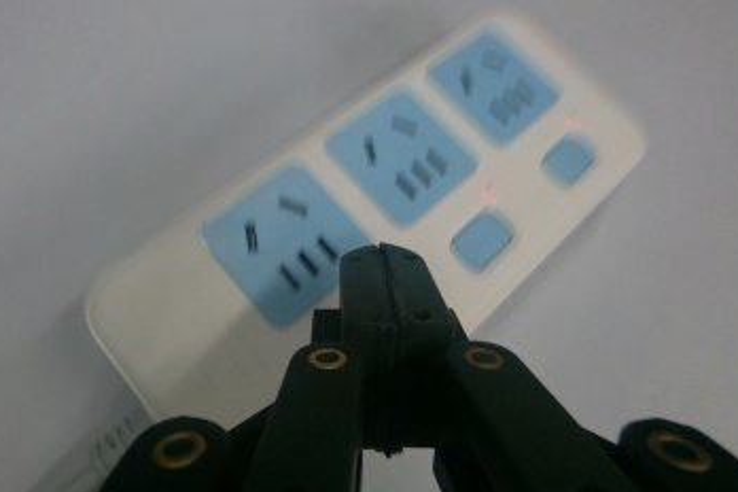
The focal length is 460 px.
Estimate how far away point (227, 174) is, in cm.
15.5
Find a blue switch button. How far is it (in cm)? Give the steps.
Pixel: (480, 238)
Edge pixels: (466, 224), (498, 256)
Apparent size = √((498 - 466)² + (256 - 224)²) = 45 px
Actual size ≈ 1.2 cm
Distance from the camera = focal length · actual size / apparent size = 460 · 1.2 / 45 = 12.3 cm
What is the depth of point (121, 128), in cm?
15.5
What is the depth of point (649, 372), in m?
0.152
